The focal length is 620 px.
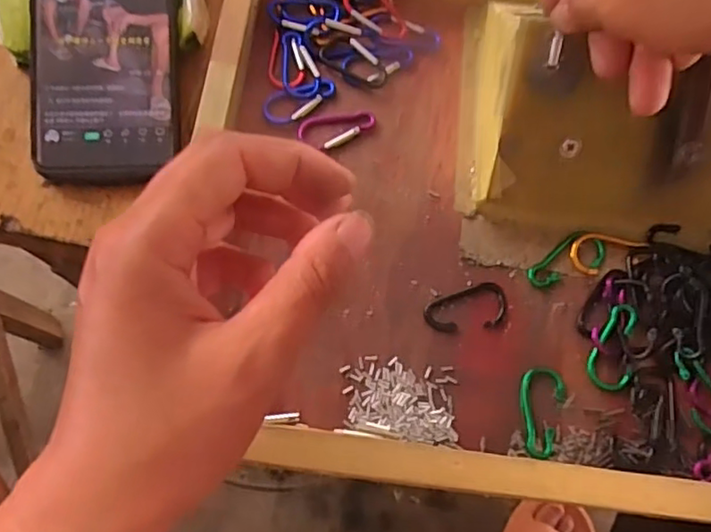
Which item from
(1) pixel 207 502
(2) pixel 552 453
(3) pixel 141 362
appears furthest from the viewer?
(1) pixel 207 502

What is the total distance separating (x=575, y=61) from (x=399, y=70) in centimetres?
11.6

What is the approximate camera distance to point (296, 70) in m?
0.360

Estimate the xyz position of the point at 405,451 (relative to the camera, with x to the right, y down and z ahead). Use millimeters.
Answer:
(22, 83, 276)

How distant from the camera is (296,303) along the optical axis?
0.179 metres

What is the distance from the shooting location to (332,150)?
1.131 feet

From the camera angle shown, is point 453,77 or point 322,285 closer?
point 322,285

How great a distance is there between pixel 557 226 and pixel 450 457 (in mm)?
141

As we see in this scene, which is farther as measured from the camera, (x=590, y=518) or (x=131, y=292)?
(x=590, y=518)

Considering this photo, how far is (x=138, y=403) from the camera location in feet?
0.541

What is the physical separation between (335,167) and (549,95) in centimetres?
13.9

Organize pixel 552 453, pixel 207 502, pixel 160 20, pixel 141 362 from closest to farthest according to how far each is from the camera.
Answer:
pixel 141 362 → pixel 552 453 → pixel 160 20 → pixel 207 502

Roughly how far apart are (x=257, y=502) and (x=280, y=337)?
644 mm

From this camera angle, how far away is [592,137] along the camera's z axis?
30.2 centimetres

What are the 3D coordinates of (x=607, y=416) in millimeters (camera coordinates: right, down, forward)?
(125, 75, 306)

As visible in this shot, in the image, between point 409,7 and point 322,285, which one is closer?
point 322,285

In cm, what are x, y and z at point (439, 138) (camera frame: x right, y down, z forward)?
(4.8, -7.4, 35.7)

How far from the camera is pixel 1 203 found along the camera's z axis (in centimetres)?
34.0

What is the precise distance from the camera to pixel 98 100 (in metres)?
0.343

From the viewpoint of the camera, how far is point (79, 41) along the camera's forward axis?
0.345 metres

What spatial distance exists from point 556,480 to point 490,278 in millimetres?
106

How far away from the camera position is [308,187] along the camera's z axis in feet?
0.673
